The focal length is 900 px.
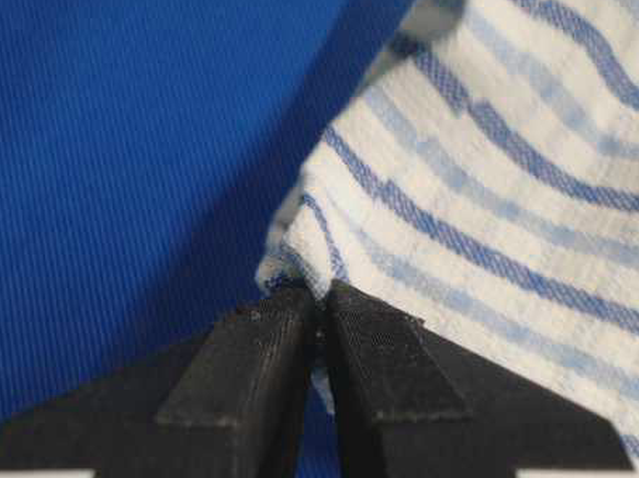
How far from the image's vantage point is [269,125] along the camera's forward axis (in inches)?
8.25

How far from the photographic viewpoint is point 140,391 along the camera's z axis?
10.0 centimetres

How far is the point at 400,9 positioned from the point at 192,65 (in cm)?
5.3

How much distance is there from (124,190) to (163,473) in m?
0.134

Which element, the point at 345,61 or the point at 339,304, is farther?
the point at 345,61

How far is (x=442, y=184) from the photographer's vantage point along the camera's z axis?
19.6cm

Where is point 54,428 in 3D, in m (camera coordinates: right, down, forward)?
(-0.026, 0.018, 0.086)

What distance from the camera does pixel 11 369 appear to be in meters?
0.187

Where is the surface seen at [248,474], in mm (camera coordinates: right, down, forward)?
(-8, 25, 95)

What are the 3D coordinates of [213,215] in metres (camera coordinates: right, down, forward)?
(-0.024, -0.005, 0.200)

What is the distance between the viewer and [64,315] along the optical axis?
19.2 centimetres

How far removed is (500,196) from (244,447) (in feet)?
0.395

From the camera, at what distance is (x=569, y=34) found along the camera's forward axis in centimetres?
20.8

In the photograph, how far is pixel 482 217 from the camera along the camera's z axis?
196 millimetres

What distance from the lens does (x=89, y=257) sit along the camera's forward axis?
0.197 m

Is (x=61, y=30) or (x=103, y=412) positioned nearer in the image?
(x=103, y=412)

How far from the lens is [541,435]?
0.087 meters

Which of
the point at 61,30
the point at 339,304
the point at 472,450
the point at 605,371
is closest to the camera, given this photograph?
the point at 472,450

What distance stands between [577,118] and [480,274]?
1.76 inches

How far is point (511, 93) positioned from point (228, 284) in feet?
0.248

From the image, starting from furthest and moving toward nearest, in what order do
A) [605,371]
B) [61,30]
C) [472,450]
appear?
[61,30], [605,371], [472,450]

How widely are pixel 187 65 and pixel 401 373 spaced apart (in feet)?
0.427

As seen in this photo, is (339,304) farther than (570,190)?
No
